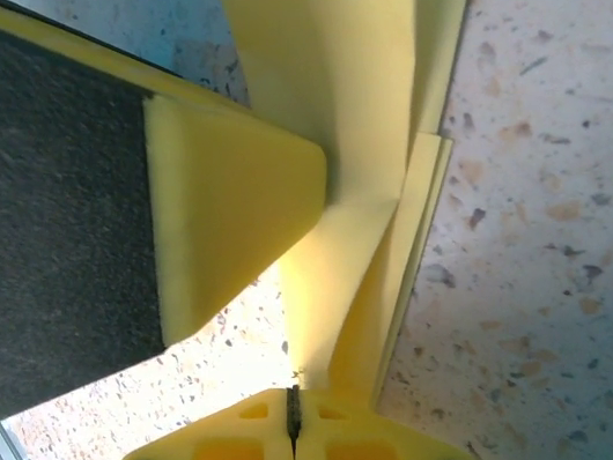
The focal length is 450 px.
So how far away from us is the point at (518, 420) in this picture? [metres] Just the number.

0.076

Report the depth value at the point at (142, 339). [metres] Just the number.

0.063

From the camera's point of view, is the point at (303, 380) or the point at (419, 104) farther away?

point at (303, 380)

How long would a straight line from the point at (236, 74) to the point at (419, 104) be? [metres] Just the number.

0.043

What depth would a depth sensor at the camera report for the point at (547, 354)? [metres] Just the number.

0.072

Looking at this photo, what's the depth of the point at (236, 74)? [metres] Just the number.

0.099

How far away does the point at (182, 444) sit from the point where this was shot? [metres] Just the number.

0.066

Between the point at (182, 444) and the point at (303, 380), how far is it? [metres] Just the number.

0.039

